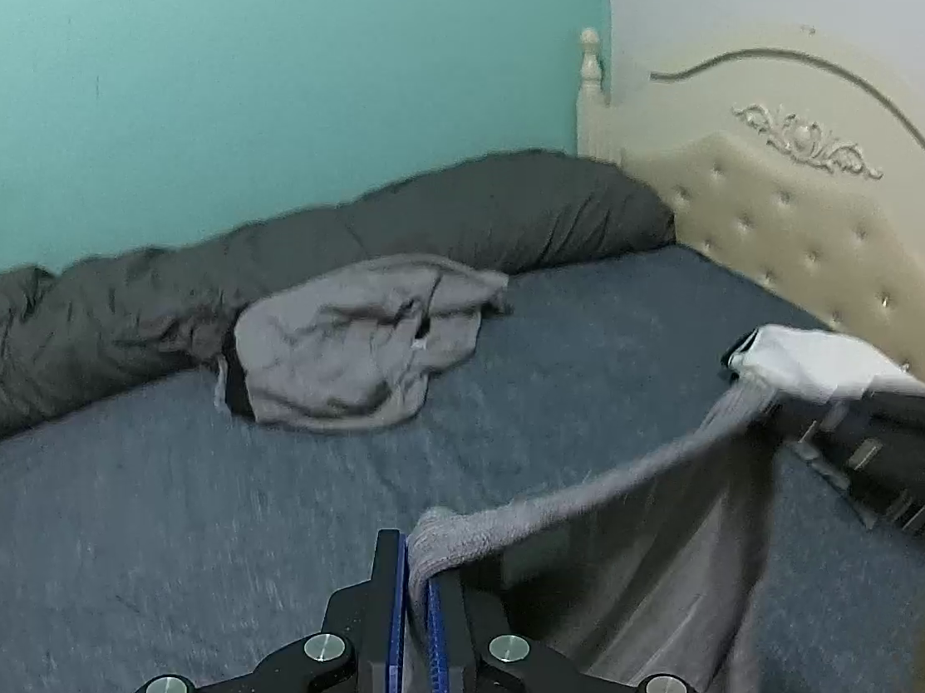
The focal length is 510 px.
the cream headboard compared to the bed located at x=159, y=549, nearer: The bed
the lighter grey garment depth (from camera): 78.3 cm
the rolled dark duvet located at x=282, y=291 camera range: 89.9 cm
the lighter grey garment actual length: 46.3 cm
